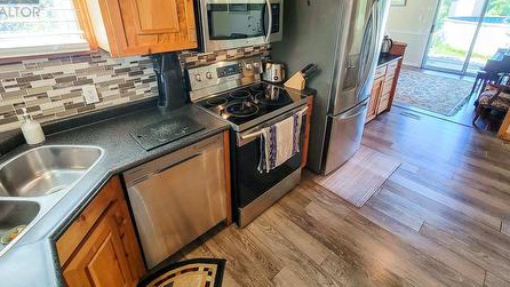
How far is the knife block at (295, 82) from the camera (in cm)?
218.2
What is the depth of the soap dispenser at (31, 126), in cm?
131.7
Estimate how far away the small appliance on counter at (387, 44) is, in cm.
368.8
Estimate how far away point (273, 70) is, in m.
2.31
